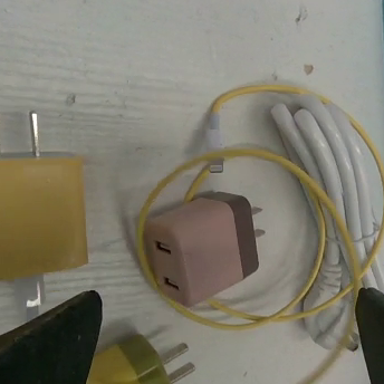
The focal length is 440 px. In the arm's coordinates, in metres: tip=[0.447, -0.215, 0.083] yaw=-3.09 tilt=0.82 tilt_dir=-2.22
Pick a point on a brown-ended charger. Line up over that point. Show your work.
Brown-ended charger: at (202, 250)
Going straight down, the gripper lands at: (169, 256)
Gap right in the picture ≈ 0.014 m
Gap up in the picture ≈ 0.001 m
Picture right, in the arm's axes = (cos(yaw), sin(yaw)) = (cos(-3.09), sin(-3.09)) = (-0.999, -0.052)
Picture up, in the arm's axes = (-sin(yaw), cos(yaw)) = (0.052, -0.999)
Move = gap right · picture right + gap up · picture up = 0.014 · (-0.999, -0.052) + 0.001 · (0.052, -0.999) = (-0.014, -0.002) m
Goal = tip + move = (0.447, -0.215) + (-0.014, -0.002) = (0.433, -0.217) m
Length of the move = √((-0.014)² + (-0.002)²) = 0.014 m
Lined up before moving (within 0.02 m)? 0.014 < 0.02, so yes
